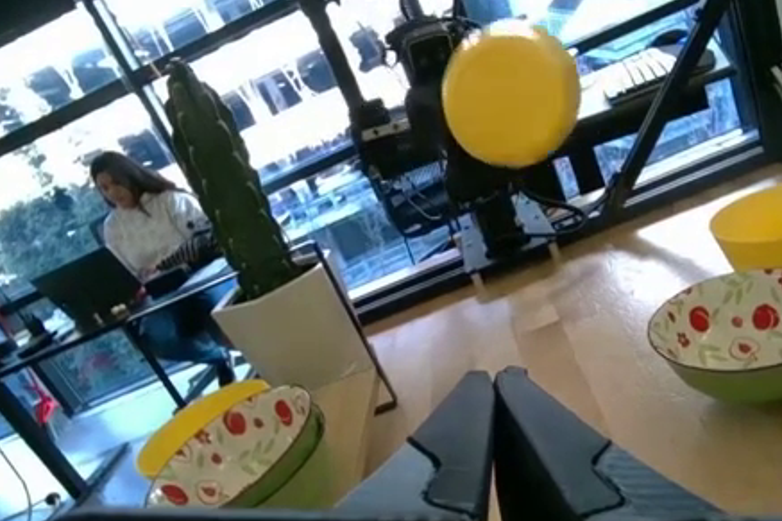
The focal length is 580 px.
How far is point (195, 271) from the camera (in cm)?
218.5
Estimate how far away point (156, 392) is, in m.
3.326
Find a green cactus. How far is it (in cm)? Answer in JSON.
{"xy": [212, 153], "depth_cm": 54.9}
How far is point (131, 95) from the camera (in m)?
3.038
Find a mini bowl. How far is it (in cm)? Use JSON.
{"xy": [748, 330], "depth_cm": 39.7}
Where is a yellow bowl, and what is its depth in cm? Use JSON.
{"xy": [777, 240], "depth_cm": 46.4}
